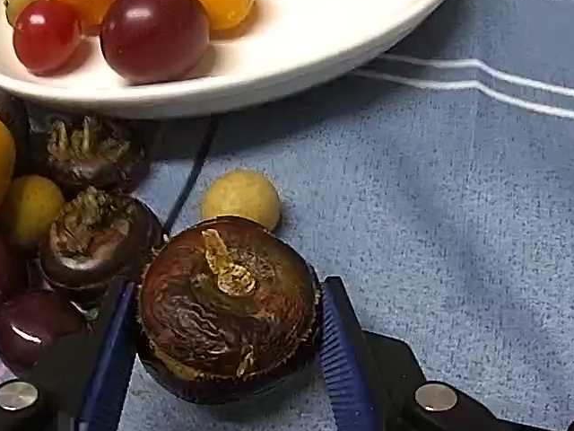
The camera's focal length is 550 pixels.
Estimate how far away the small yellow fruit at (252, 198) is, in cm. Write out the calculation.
True span ≈ 2.3 cm
Opposite edges: (203, 191), (281, 203)
Span in the image = √((281 - 203)² + (203 - 191)²) = 79 px
Distance from the camera = focal length · true span / span in the image = 550 · 2.3 / 79 = 16.0 cm
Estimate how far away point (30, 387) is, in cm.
7.7
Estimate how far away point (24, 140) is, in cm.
19.1
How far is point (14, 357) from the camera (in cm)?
13.4
